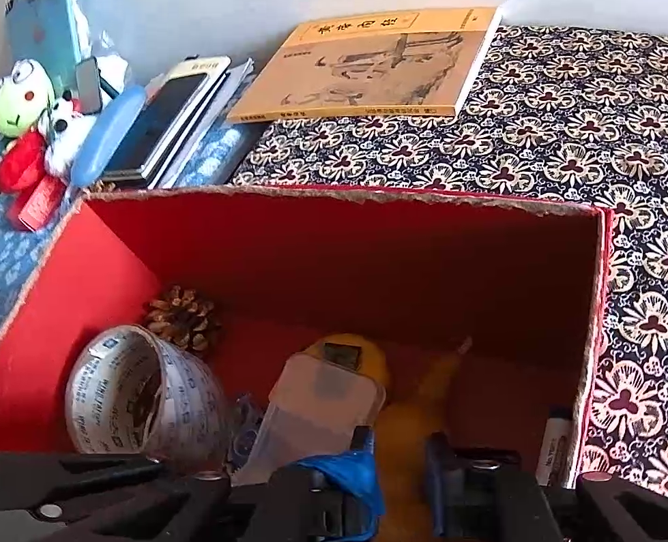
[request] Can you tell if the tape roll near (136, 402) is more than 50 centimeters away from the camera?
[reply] No.
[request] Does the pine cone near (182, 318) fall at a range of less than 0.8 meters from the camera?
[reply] Yes.
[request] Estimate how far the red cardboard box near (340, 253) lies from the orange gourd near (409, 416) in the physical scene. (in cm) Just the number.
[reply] 8.0
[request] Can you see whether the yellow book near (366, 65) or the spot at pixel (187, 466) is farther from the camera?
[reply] yellow book near (366, 65)
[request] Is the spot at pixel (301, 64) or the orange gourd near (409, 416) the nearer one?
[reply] orange gourd near (409, 416)
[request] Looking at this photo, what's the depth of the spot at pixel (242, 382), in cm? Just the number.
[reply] 31.2
